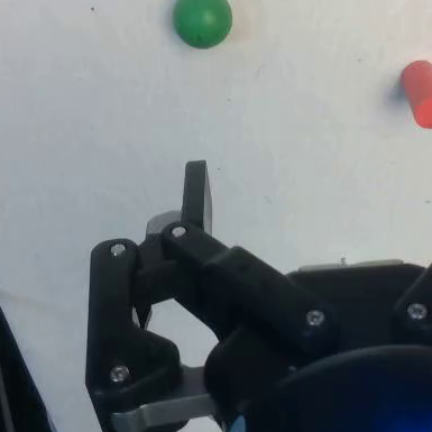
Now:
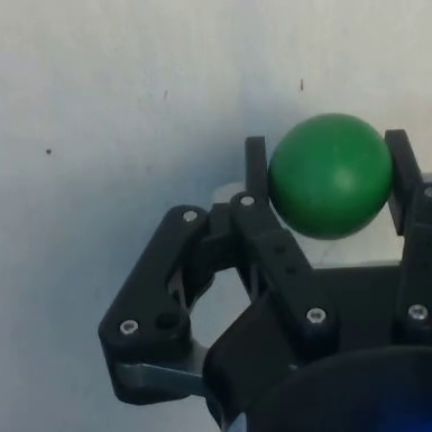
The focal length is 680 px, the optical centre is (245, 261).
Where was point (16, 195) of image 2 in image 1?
[75, 35]
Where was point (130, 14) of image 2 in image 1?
out of view
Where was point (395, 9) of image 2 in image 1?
out of view
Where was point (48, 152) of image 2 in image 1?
[92, 9]
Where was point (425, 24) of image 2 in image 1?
out of view
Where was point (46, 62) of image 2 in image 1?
out of view
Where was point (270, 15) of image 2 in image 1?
out of view
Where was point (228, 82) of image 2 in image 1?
out of view
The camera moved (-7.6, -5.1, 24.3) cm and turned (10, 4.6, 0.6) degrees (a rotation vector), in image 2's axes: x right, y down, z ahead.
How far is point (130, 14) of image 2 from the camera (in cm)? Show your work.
Same point in image 1: out of view, so can't triangulate
Depth ≈ 26.9 cm
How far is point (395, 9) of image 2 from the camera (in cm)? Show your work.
Same point in image 1: out of view, so can't triangulate
Depth ≈ 27.4 cm
